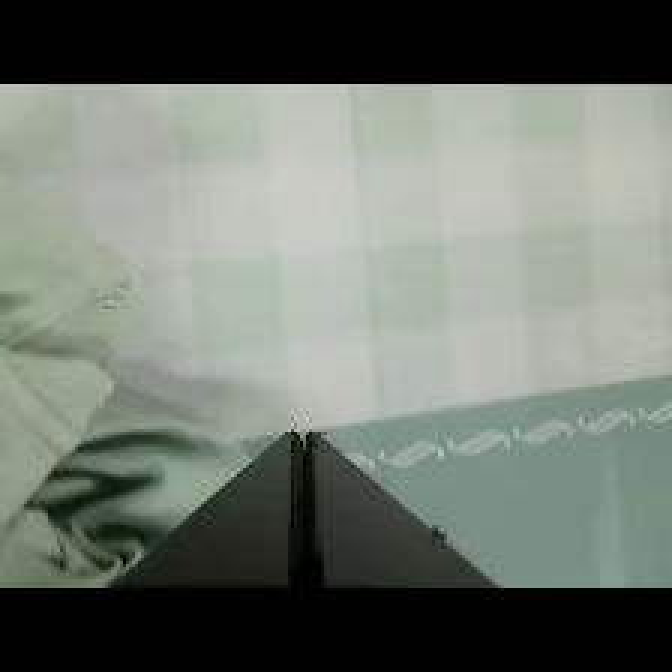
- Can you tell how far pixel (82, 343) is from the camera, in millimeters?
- about 304 millimeters
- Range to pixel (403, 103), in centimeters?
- about 32.9 centimeters
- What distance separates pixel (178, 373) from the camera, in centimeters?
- about 31.5 centimeters
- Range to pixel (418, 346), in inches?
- about 13.4 inches
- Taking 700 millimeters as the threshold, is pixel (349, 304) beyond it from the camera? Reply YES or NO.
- NO
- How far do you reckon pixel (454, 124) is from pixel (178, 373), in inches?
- about 6.7 inches
